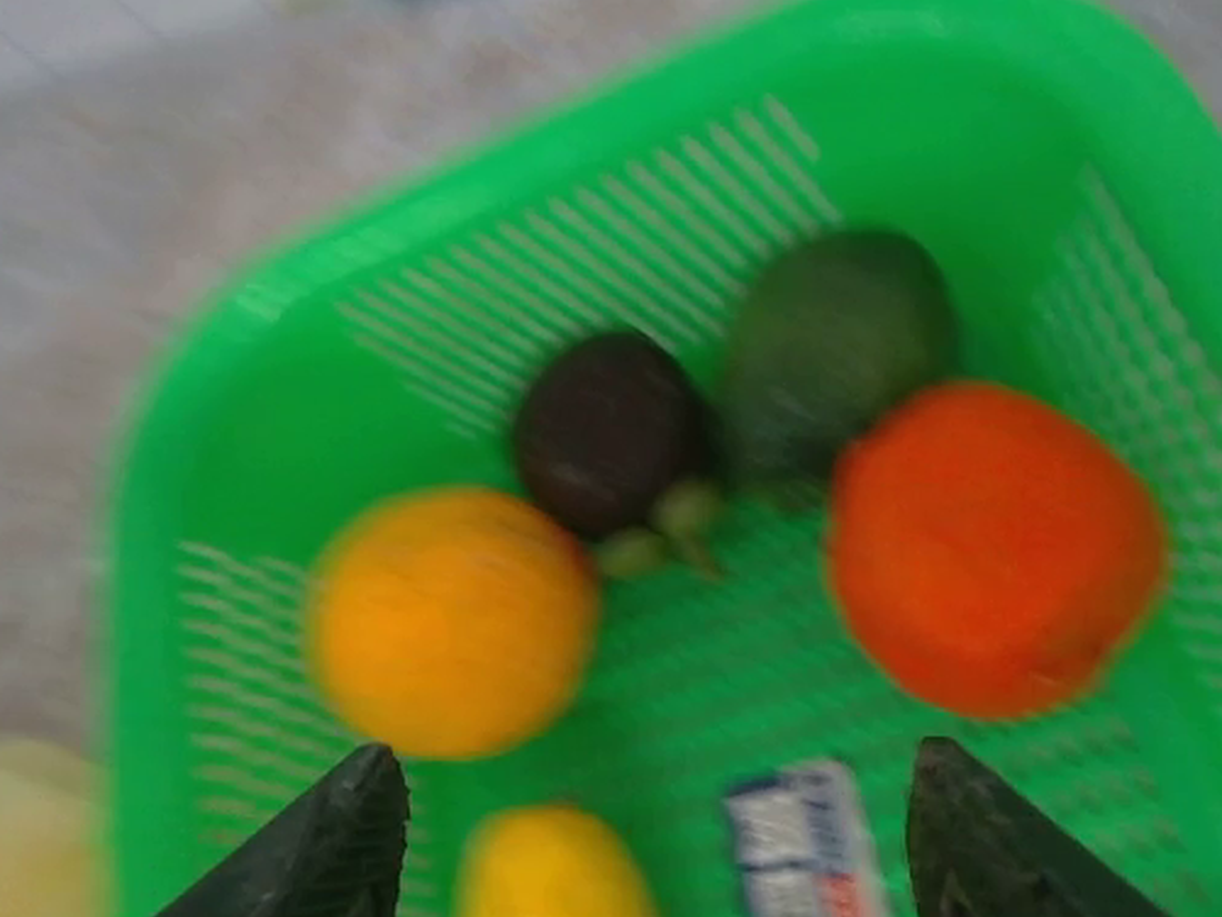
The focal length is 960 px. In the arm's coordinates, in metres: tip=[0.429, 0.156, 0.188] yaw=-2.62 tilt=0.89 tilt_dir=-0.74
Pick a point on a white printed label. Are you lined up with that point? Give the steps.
White printed label: at (803, 879)
Going straight down, the gripper lands at: (885, 811)
Gap right in the picture ≈ -0.021 m
Gap up in the picture ≈ -0.017 m
Picture right, in the arm's axes = (cos(yaw), sin(yaw)) = (cos(-2.62), sin(-2.62)) = (-0.867, -0.498)
Picture up, in the arm's axes = (-sin(yaw), cos(yaw)) = (0.498, -0.867)
Move = gap right * picture right + gap up * picture up = -0.021 * (-0.867, -0.498) + (-0.017) * (0.498, -0.867) = (0.010, 0.025) m
New position = tip + move = (0.429, 0.156) + (0.010, 0.025) = (0.439, 0.181) m
Length of the move = sqrt(0.010^2 + 0.025^2) = 0.027 m
Lined up (within 0.02 m)? 0.027 >= 0.02, so no
